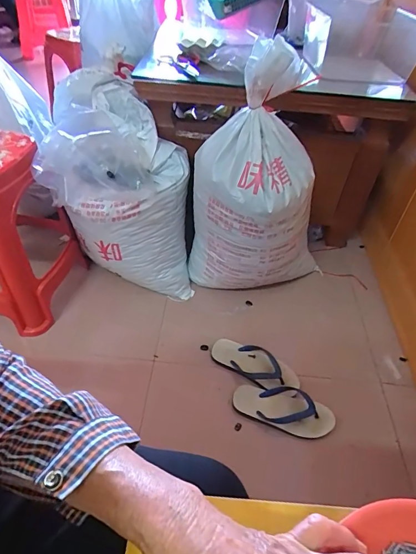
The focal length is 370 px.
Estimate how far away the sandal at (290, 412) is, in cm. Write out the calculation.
Edge pixels: (237, 387), (334, 428)
True span ≈ 25.1 cm
Span in the image = sqrt((334 - 237)^2 + (428 - 387)^2) = 105 px
Distance = focal length * true span / span in the image = 370 * 25.1 / 105 = 88.4 cm
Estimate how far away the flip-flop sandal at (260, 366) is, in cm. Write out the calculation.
Edge pixels: (215, 342), (299, 388)
True span ≈ 24.9 cm
Span in the image = sqrt((299 - 215)^2 + (388 - 342)^2) = 96 px
Distance = focal length * true span / span in the image = 370 * 24.9 / 96 = 96.0 cm
